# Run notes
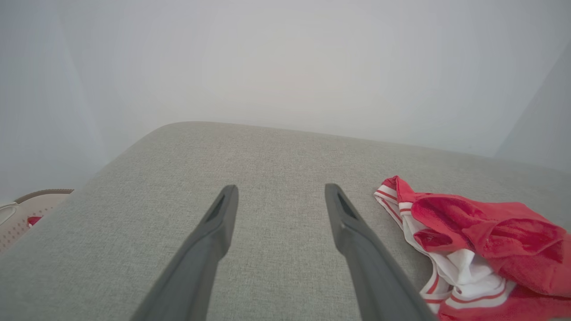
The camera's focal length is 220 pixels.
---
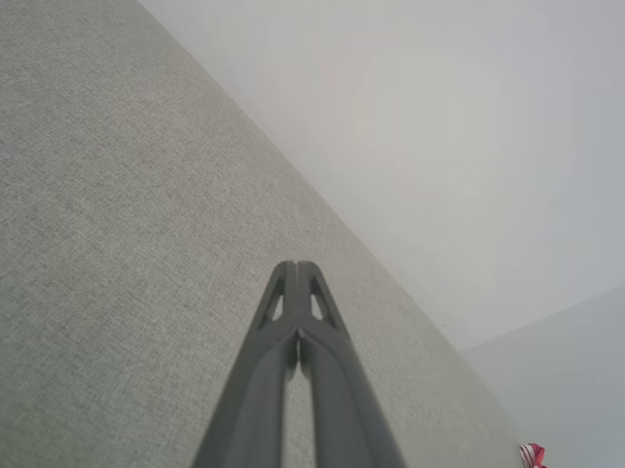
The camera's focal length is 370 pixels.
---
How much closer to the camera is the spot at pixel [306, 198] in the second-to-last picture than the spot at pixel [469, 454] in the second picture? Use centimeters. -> 11.6
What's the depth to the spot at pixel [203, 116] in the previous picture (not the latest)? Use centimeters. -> 67.4
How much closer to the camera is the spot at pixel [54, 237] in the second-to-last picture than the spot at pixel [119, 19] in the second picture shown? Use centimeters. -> 11.2
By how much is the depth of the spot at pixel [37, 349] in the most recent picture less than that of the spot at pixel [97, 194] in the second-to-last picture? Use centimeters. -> 13.2
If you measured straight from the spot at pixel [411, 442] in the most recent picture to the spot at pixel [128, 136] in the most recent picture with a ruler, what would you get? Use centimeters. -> 33.6
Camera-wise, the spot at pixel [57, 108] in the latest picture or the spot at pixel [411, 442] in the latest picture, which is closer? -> spot at pixel [57, 108] in the latest picture
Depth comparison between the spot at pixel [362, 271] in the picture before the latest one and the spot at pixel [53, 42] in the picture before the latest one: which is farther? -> spot at pixel [53, 42] in the picture before the latest one
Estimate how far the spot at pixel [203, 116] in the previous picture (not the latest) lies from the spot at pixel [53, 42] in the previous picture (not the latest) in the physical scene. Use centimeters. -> 43.4
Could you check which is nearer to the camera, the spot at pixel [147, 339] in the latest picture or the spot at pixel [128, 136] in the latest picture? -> spot at pixel [147, 339] in the latest picture
